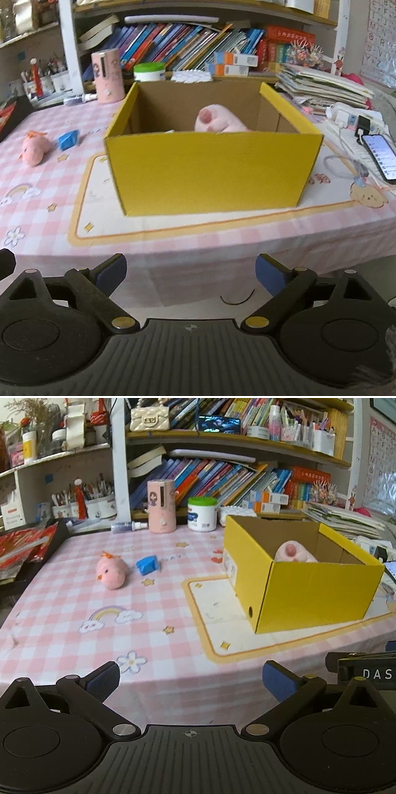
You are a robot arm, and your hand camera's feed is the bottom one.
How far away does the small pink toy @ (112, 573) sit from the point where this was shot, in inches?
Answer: 15.5in
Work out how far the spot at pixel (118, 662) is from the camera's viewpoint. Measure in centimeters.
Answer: 27.4cm
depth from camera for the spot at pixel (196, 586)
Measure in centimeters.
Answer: 42.7cm
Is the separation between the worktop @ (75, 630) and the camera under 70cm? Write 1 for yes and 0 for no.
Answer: 1
